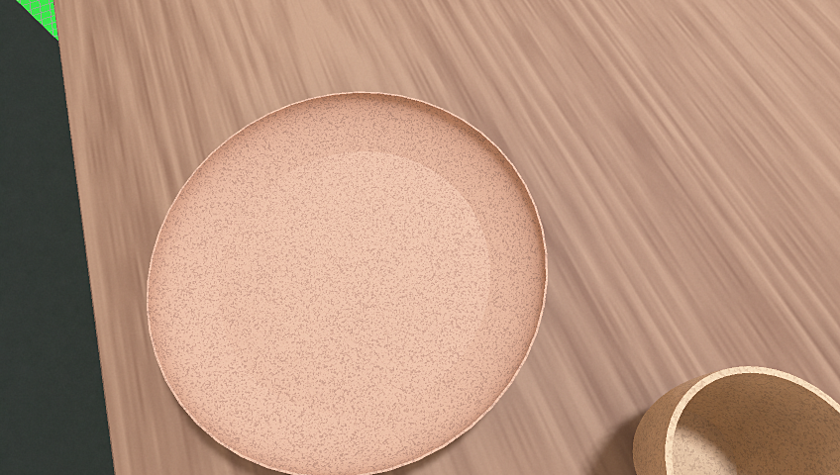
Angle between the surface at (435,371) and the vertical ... 90°
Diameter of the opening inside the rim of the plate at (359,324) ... 8.5 in
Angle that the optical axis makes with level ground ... 68°
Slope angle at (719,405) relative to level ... 74°
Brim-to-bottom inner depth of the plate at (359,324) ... 1.0 in
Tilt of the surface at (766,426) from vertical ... 13°
